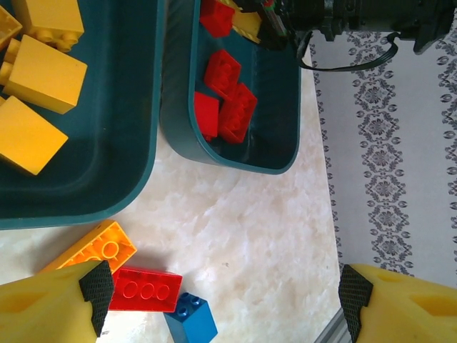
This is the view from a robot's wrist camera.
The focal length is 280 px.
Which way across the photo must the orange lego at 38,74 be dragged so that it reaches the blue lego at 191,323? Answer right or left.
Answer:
right
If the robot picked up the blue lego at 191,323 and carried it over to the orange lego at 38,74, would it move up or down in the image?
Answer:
up
